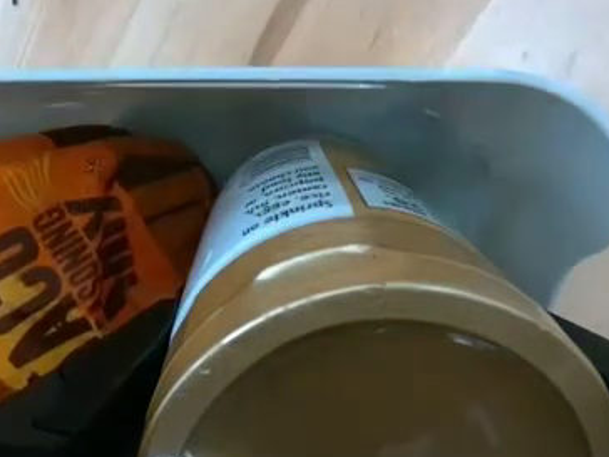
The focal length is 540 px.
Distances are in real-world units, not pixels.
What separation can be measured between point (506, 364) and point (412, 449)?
0.015 metres

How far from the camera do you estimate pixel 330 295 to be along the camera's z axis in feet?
0.194

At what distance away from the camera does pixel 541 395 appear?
64 millimetres

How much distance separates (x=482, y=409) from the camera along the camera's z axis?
6.4cm

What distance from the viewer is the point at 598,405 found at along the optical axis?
6.4 cm

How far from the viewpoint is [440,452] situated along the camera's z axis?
2.57 inches

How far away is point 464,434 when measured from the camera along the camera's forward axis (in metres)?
0.065

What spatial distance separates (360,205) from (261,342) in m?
0.033

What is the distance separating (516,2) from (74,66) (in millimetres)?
134

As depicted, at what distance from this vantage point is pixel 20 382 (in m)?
0.095

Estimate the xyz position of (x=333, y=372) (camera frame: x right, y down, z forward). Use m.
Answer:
(0.003, 0.016, 0.062)

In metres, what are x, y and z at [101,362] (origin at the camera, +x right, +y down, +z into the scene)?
(-0.029, 0.019, 0.076)

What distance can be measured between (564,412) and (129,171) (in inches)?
4.18

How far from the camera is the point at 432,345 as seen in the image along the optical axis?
0.062 meters

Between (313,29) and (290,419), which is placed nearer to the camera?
(290,419)

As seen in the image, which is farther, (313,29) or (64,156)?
(313,29)

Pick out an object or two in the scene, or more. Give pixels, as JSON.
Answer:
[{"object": "white label", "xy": [286, 198]}]

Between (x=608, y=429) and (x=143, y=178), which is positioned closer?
(x=608, y=429)
